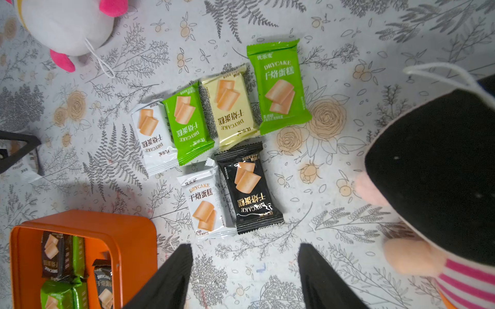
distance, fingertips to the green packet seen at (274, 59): 16 cm
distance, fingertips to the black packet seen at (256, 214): 9 cm
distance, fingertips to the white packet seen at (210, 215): 11 cm
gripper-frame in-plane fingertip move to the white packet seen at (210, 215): 4 cm left and 6 cm down
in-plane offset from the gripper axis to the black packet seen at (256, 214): 1 cm right and 5 cm down
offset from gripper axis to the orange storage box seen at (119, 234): 14 cm left and 8 cm down
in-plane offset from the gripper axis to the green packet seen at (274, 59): 3 cm right and 9 cm up
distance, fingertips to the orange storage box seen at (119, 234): 18 cm
